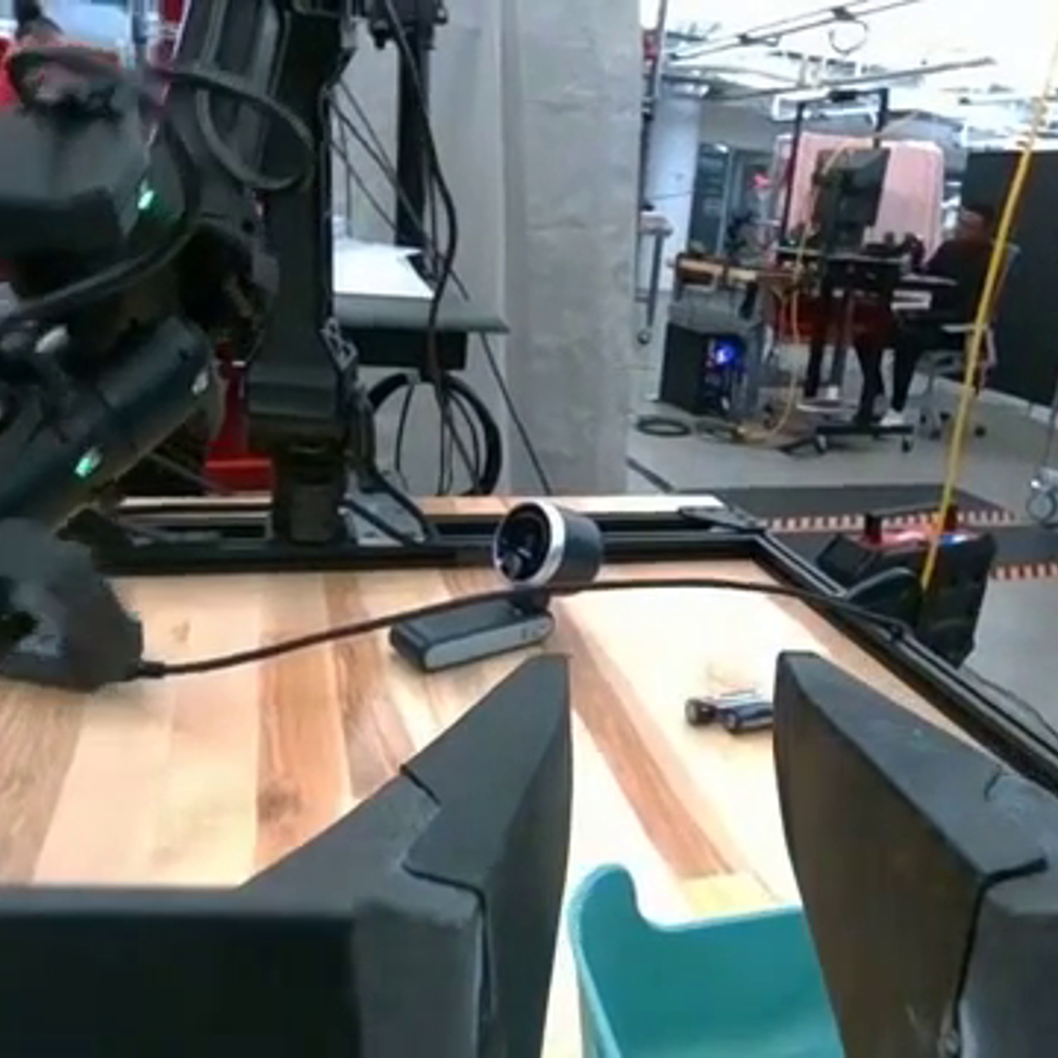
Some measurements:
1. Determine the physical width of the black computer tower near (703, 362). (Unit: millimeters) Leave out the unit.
490
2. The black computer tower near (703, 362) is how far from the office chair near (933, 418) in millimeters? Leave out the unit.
1401
